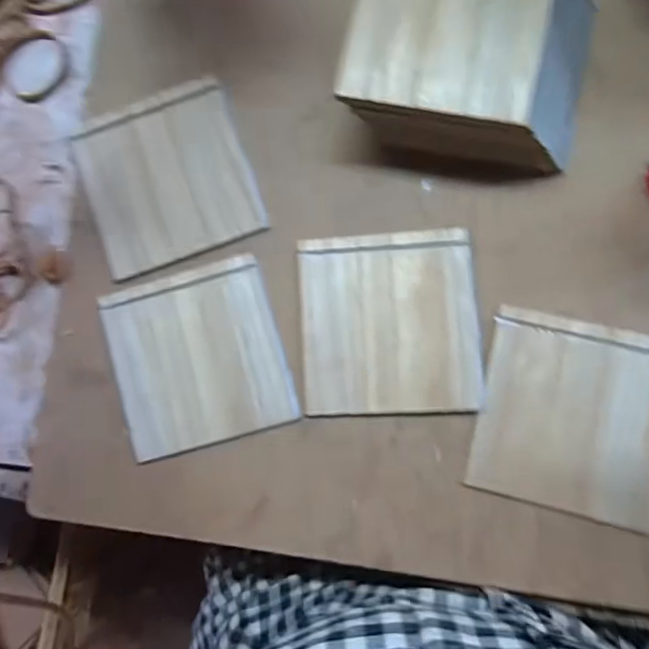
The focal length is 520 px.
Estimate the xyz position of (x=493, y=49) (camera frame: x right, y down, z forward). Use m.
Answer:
(0.091, -0.148, 0.279)

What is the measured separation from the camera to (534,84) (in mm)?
275

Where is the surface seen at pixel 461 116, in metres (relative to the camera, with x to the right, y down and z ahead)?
(0.074, -0.113, 0.280)

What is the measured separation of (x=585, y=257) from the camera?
311 millimetres

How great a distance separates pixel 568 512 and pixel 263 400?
0.188 m

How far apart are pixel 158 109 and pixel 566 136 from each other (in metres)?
0.254

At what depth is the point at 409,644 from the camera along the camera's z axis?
0.704 feet

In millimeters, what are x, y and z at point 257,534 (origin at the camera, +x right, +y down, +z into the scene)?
(-41, 128, 320)

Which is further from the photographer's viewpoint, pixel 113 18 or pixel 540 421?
pixel 113 18

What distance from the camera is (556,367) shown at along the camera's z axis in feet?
1.007

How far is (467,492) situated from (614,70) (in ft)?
0.903

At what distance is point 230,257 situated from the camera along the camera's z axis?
33.2 cm

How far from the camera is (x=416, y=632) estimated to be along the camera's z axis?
8.74 inches

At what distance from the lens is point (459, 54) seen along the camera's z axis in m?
0.281

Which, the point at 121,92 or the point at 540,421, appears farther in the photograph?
the point at 121,92

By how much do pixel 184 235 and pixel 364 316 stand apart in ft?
0.418

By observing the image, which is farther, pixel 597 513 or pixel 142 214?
pixel 142 214

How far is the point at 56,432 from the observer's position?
33.9cm

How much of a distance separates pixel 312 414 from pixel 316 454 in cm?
2.6

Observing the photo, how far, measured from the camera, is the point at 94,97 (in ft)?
1.140
